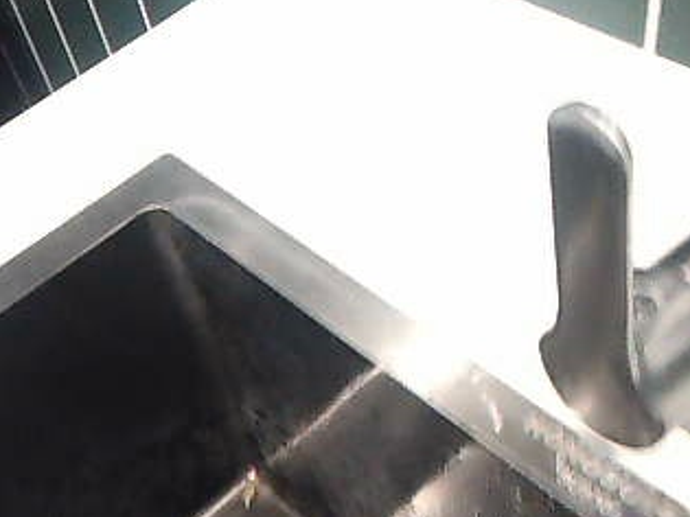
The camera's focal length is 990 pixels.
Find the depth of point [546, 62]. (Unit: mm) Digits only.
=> 405
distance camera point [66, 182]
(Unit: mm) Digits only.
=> 467
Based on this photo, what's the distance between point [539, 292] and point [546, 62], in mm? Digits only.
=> 94
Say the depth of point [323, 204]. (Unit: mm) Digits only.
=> 433
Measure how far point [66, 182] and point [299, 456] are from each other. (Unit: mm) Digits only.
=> 175
